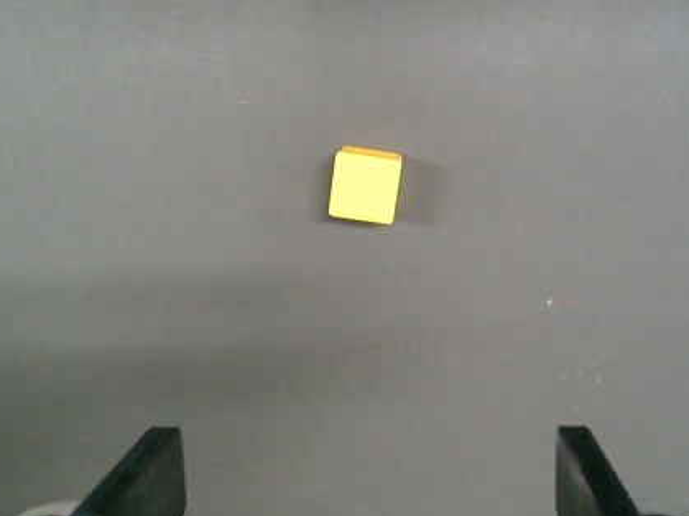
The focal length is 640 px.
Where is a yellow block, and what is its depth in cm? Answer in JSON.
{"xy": [367, 173], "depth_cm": 48.4}
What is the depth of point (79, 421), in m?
0.58
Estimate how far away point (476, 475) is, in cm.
58.8
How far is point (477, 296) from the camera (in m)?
0.56
